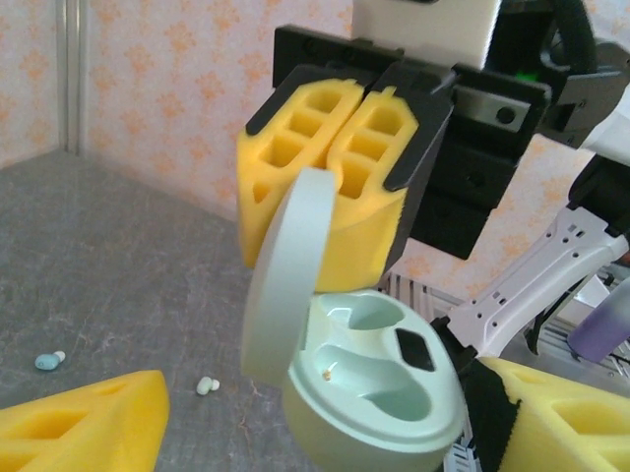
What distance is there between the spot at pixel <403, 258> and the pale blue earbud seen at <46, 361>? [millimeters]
Around 611mm
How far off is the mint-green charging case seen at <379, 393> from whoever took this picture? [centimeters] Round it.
Around 9cm
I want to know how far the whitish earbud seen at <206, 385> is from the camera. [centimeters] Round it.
Around 45cm
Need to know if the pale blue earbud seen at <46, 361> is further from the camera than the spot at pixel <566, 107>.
Yes
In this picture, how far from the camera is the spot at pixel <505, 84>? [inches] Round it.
Around 5in
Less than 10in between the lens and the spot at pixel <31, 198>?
No
